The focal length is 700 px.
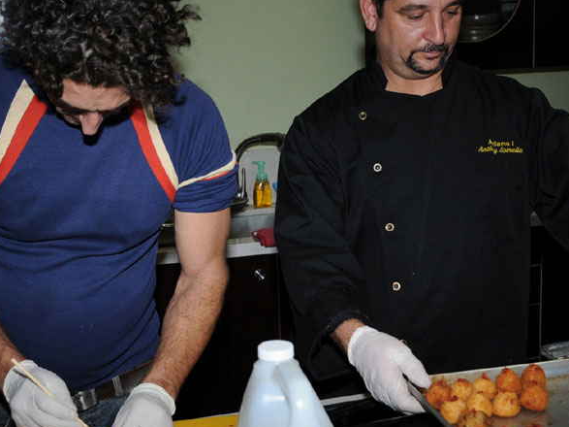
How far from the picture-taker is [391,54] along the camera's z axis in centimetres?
171

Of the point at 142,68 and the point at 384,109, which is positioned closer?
the point at 142,68

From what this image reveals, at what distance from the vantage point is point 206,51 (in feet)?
10.2

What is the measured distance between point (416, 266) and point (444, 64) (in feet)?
1.62

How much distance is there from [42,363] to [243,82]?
1875 millimetres

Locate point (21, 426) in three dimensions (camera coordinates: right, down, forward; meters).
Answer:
(-0.47, 0.38, 1.27)

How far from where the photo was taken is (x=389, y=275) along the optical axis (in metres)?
1.67

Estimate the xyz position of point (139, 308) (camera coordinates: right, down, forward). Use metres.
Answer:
(-0.34, 0.22, 1.65)

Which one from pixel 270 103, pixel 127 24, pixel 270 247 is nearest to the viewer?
pixel 127 24

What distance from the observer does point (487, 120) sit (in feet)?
5.66

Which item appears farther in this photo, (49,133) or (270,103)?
(270,103)

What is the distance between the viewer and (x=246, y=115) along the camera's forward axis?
10.6 ft

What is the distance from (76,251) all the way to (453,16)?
40.9 inches

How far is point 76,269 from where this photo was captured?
5.09 feet

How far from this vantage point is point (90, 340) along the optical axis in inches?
62.8

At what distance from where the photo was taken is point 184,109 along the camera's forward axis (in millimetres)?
1561

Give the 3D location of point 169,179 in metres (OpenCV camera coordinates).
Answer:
(-0.26, -0.08, 1.57)

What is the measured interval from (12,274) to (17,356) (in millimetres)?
219

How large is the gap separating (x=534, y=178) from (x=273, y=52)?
173 centimetres

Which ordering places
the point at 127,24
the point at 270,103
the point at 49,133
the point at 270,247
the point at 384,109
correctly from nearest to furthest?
the point at 127,24 < the point at 49,133 < the point at 384,109 < the point at 270,247 < the point at 270,103

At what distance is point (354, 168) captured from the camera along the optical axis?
1.69 meters

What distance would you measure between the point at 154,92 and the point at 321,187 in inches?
19.9

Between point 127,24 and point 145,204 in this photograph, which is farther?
point 145,204
